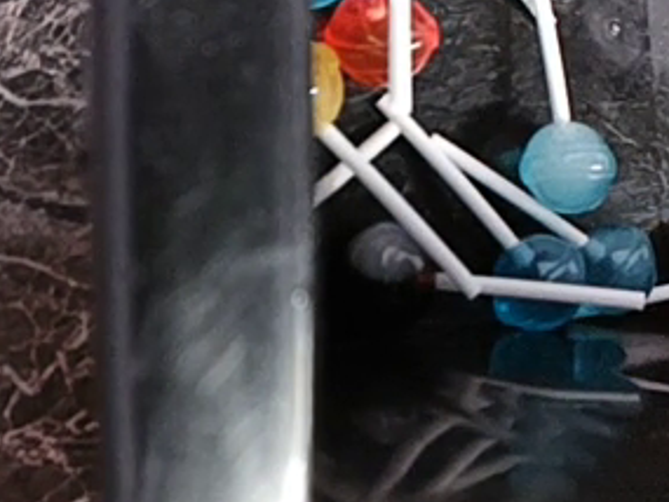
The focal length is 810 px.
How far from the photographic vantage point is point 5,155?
0.400 feet

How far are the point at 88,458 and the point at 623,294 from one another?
3.55 inches

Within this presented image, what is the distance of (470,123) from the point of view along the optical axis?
0.397ft

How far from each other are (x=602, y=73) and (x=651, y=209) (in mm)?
25

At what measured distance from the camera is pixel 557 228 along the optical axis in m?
0.121

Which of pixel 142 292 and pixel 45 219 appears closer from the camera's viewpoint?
pixel 142 292

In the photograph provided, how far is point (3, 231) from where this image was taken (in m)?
0.121

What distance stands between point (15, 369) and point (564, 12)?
0.353ft

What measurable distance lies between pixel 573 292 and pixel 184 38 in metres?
0.097

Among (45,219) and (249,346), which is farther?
(45,219)

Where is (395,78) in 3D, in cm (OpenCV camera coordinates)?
(0.9, -2.3, 10.8)

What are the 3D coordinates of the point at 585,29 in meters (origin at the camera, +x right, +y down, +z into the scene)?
(0.043, -0.037, 0.129)

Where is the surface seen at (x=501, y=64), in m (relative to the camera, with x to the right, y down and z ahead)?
(0.026, -0.029, 0.123)

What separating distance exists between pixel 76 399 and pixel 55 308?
1.6 centimetres

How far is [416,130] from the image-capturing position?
0.371 ft

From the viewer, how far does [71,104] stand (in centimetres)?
12.6

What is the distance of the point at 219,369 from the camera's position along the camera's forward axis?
0.034 m

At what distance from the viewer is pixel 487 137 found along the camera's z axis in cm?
12.2

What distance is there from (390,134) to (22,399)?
0.234 ft

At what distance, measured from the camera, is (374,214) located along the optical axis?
0.368 ft
